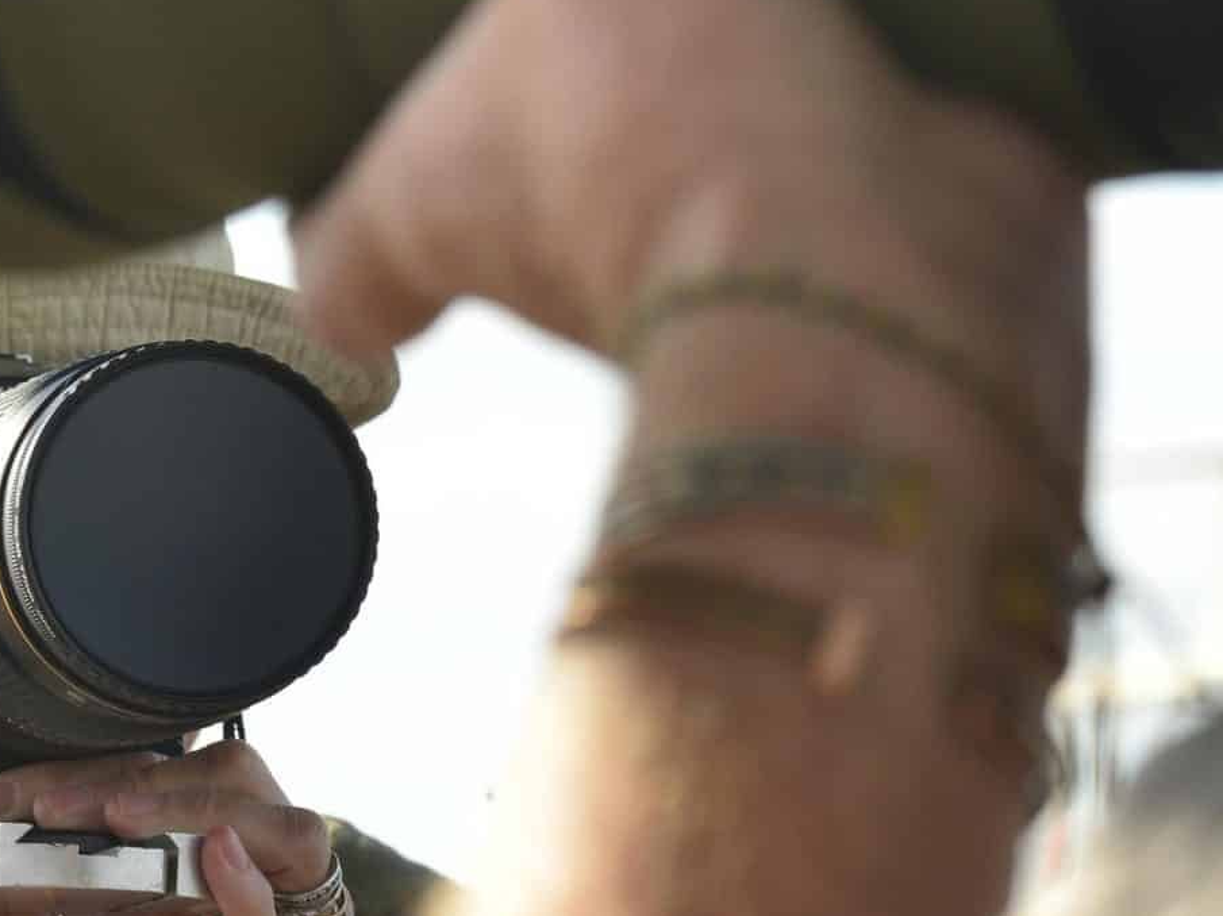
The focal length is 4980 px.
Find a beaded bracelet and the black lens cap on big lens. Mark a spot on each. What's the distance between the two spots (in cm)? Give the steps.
Beaded bracelet: at (857, 507), depth ≈ 68.5 cm
Black lens cap on big lens: at (197, 520), depth ≈ 115.1 cm
Offset across the image ≈ 8.2 cm
Depth offset = 115.1 - 68.5 = 46.6 cm
Total distance = √(offset across the image² + depth offset²) = √(8.2² + 46.6²) = 47.3 cm
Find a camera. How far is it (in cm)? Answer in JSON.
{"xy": [85, 551], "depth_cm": 113.7}
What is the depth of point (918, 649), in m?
0.685
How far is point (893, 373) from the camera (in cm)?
68.6
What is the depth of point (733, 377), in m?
0.690
